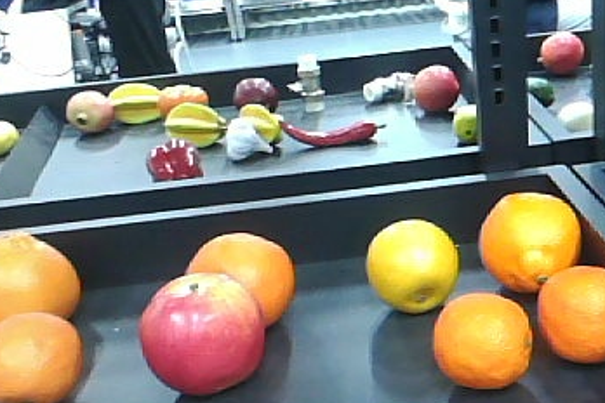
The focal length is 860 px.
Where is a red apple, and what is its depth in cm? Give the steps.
Location: (202, 329)
Edge pixels: (143, 353), (260, 314)
Size in pixels = sqrt((260 - 143)**2 + (353 - 314)**2) = 123 px
Actual size ~ 9.2 cm
Depth = focal length * actual size / size in pixels = 860 * 9.2 / 123 = 64.3 cm
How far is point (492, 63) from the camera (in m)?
0.897
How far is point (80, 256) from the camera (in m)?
0.902
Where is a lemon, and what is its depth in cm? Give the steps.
Location: (411, 256)
Edge pixels: (381, 297), (445, 233)
Size in pixels = sqrt((445 - 381)**2 + (297 - 233)**2) = 91 px
Actual size ~ 8.1 cm
Depth = focal length * actual size / size in pixels = 860 * 8.1 / 91 = 76.5 cm
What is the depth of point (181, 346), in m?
0.649
